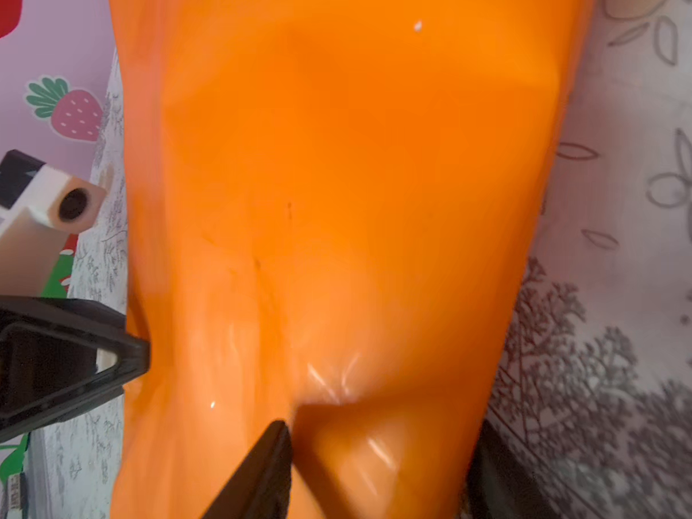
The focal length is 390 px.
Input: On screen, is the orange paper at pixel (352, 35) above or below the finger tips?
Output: Above
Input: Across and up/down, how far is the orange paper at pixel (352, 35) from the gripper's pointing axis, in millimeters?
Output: Left 4 mm / up 84 mm
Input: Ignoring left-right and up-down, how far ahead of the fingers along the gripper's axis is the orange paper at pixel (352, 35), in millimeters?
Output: 19 mm
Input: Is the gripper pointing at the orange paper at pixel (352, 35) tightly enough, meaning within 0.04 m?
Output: No
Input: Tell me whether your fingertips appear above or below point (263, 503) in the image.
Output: Above
